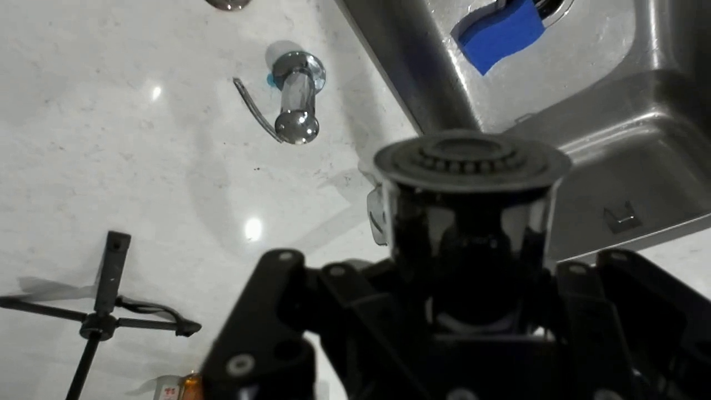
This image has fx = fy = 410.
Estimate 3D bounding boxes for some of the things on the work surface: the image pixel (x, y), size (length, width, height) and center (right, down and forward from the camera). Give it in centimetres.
chrome faucet: [300, 75], [8.4, 3.6, 8.3], [-7.0, -9.3, 36.8] cm

